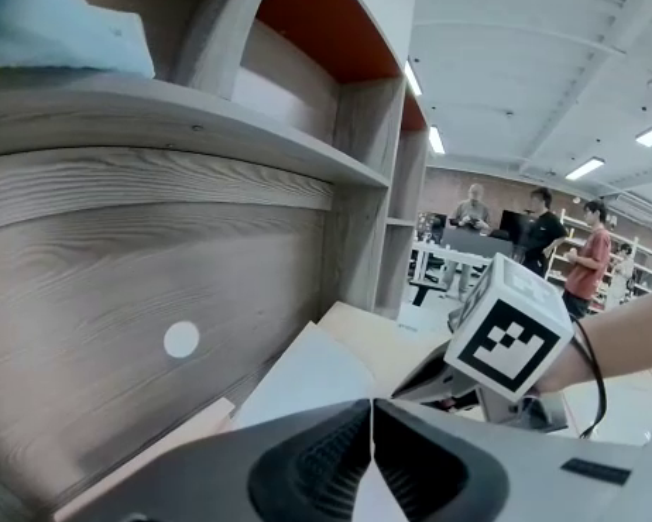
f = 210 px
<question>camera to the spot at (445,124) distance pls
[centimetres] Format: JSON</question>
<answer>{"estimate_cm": 298.5}</answer>
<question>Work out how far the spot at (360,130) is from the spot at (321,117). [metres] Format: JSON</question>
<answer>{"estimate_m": 0.077}</answer>
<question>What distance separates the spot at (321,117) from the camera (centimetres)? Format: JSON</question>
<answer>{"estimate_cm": 37.8}</answer>
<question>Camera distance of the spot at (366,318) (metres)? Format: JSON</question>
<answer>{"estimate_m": 0.405}</answer>
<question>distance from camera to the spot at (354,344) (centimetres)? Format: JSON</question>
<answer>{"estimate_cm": 35.3}</answer>
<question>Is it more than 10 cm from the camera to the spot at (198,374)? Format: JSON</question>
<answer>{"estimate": true}</answer>
